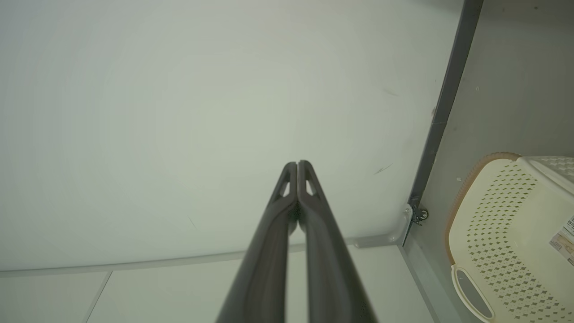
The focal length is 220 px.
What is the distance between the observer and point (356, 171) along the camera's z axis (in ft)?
2.353

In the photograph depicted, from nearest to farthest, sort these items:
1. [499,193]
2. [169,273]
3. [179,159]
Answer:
[499,193] < [179,159] < [169,273]

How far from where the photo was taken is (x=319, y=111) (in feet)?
1.927

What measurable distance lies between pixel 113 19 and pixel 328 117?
0.521 metres

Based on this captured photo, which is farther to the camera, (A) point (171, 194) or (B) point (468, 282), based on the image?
(A) point (171, 194)

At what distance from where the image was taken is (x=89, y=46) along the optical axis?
0.457 metres

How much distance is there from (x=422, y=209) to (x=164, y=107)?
0.877 m

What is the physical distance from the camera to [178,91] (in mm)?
530

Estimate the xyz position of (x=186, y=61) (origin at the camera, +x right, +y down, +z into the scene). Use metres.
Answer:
(-0.222, -0.218, 0.492)

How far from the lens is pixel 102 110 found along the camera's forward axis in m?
0.539

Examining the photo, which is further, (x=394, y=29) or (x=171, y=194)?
(x=171, y=194)

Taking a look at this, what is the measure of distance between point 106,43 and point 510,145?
88.4 cm

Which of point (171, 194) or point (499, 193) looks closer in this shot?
point (499, 193)

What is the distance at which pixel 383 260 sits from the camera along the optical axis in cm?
82.8

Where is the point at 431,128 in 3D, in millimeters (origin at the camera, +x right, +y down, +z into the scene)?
(422, -88, 642)

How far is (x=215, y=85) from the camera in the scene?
53.0 centimetres

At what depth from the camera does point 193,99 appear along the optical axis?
0.544 m

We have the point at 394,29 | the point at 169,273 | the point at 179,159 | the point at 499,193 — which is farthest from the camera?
the point at 169,273

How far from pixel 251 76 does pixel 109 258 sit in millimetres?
943

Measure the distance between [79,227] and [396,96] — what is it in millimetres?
1121

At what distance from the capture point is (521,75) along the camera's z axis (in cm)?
41.1

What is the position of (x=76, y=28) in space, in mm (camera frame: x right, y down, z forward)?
(-433, -269, 434)

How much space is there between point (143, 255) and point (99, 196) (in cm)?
32.5
